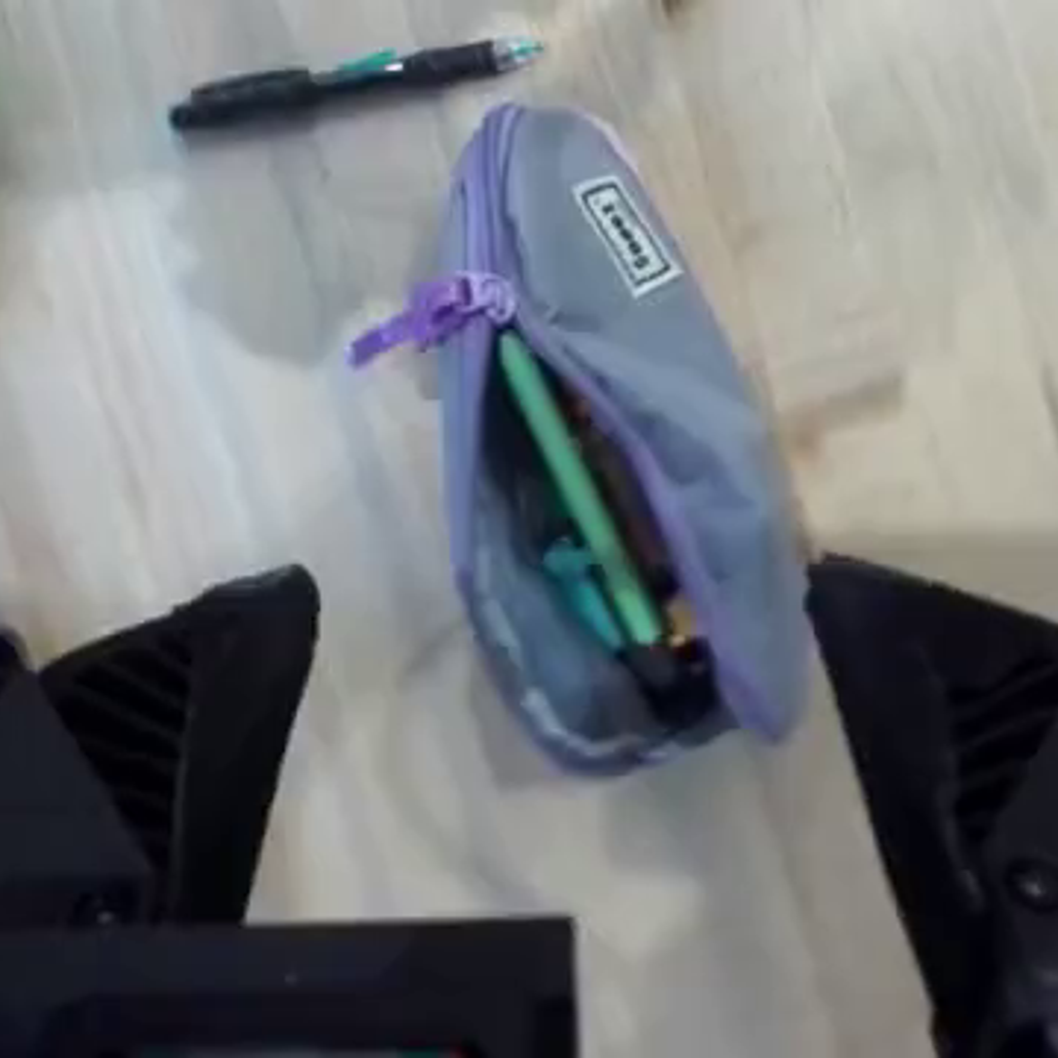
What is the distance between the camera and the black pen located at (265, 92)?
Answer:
approx. 40.3 cm
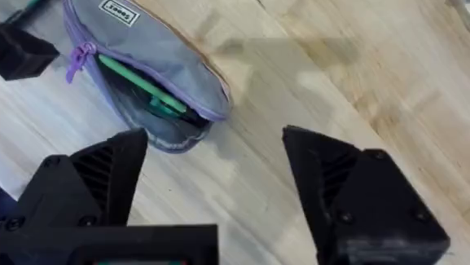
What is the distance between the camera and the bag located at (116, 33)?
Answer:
approx. 30.9 cm
